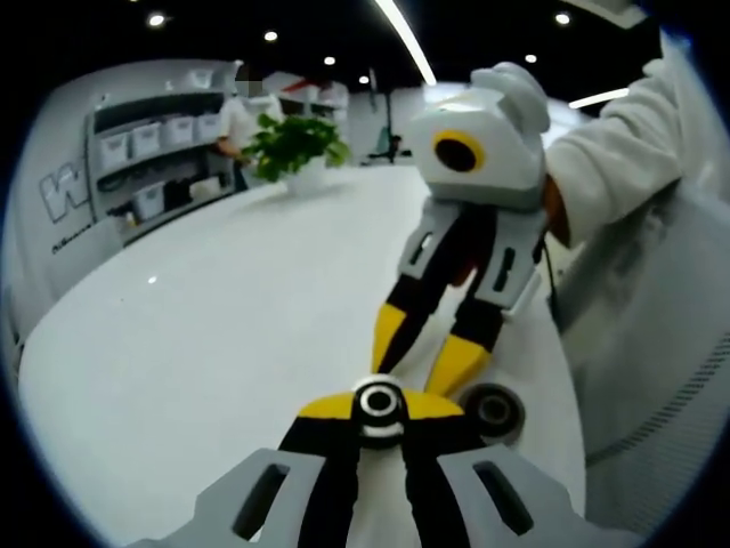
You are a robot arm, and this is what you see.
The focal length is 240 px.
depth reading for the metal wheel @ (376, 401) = 4.9 inches
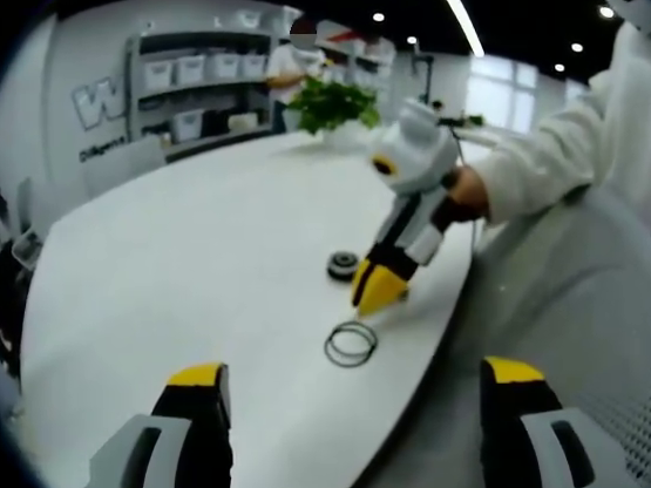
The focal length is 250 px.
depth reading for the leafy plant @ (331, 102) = 31.4 inches
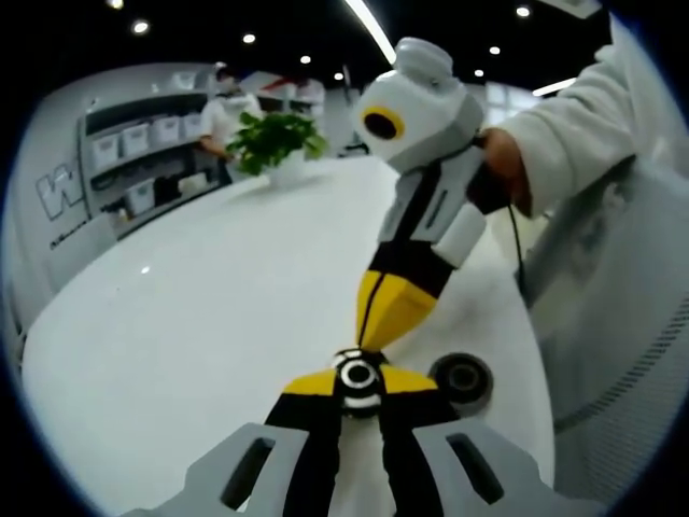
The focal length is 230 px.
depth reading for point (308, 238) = 13.4 inches
